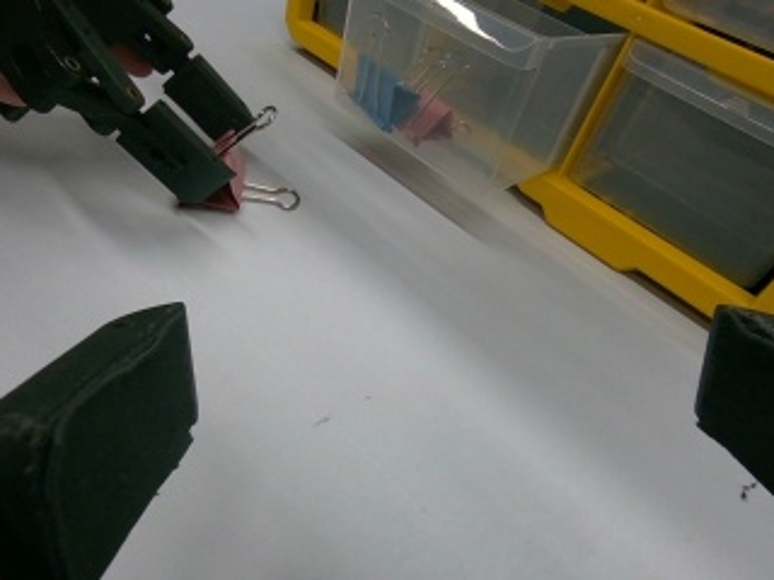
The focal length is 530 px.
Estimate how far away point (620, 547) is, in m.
0.165
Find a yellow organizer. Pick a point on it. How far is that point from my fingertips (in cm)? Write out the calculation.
Where the fingertips would meet: pixel (442, 320), depth ≈ 11.2 cm
Yellow organizer: pixel (630, 247), depth ≈ 28.5 cm
Forward = object depth - fingertip depth = 28.5 - 11.2 = 17.3 cm
Right of the fingertips ≈ 11.6 cm
Down from the fingertips ≈ -2.9 cm
Total distance = √(forward² + right² + down²) = √(17.3² + 11.6² + (-2.9)²) = 21.0 cm
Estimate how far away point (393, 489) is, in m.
0.159
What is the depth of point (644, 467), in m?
0.192
